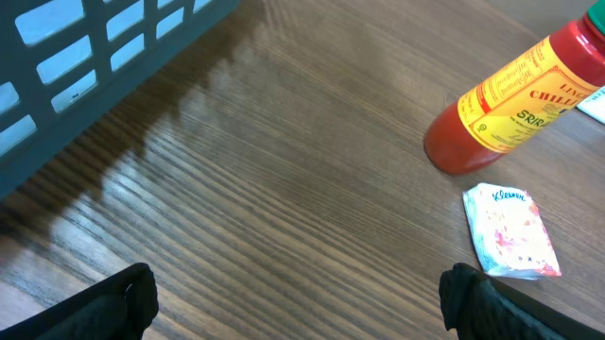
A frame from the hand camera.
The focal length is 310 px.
**Relative to the hand, does the soft squarish Kleenex pack @ [510, 232] fall on the left or right?**
right

**how far do the fingers have to go forward to get to the soft squarish Kleenex pack @ [510, 232]
(in inches) Digits only.**
4.9

